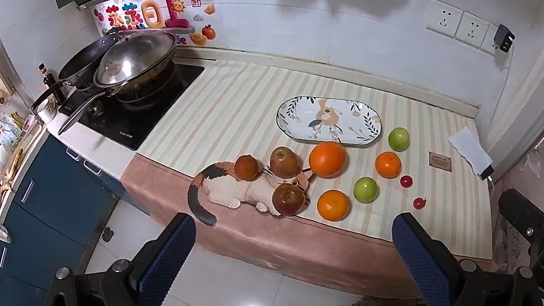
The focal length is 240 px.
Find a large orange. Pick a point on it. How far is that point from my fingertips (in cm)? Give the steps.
Where the fingertips would meet: pixel (292, 206), depth ≈ 13.1 cm
Large orange: pixel (327, 158), depth ≈ 50.5 cm
Ahead = object depth - fingertip depth = 50.5 - 13.1 = 37.4 cm
Right of the fingertips ≈ 7.5 cm
Down from the fingertips ≈ -0.3 cm
Total distance = √(ahead² + right² + down²) = √(37.4² + 7.5² + (-0.3)²) = 38.1 cm
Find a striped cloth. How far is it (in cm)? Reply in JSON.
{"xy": [228, 105], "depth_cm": 69.8}
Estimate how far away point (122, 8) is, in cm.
75.5
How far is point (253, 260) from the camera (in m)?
0.554
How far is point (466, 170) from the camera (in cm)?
54.4
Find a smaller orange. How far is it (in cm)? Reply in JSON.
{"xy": [388, 164], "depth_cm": 51.7}
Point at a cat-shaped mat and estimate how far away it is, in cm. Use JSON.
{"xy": [232, 190], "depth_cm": 52.6}
